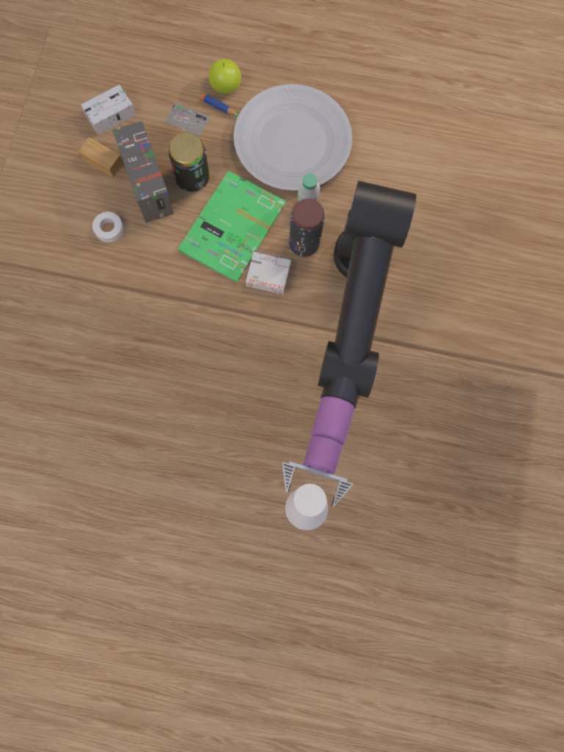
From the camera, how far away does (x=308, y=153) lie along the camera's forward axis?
1438 millimetres

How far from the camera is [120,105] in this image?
1411 millimetres

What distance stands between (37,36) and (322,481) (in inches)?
72.04

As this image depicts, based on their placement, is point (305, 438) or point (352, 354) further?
point (305, 438)

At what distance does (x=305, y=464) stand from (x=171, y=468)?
88.4 centimetres

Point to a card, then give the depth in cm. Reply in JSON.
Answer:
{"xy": [187, 119], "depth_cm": 145.3}

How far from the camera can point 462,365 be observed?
2.066m

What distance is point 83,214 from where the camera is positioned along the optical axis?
1396 millimetres

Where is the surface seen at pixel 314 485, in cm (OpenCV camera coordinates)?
(5.6, 19.0, 112.8)

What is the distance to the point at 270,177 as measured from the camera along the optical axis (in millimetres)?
1410

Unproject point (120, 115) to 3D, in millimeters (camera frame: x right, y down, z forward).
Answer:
(-352, -568, 1423)

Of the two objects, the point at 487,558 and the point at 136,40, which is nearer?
the point at 487,558

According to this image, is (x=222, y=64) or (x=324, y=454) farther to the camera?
(x=222, y=64)

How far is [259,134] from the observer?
1.445 meters

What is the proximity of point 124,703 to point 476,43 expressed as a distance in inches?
96.17

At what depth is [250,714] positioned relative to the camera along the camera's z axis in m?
1.826

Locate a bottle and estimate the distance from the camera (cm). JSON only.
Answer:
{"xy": [308, 188], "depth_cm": 131.8}

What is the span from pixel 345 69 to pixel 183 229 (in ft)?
4.126

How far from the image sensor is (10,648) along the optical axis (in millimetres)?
1847
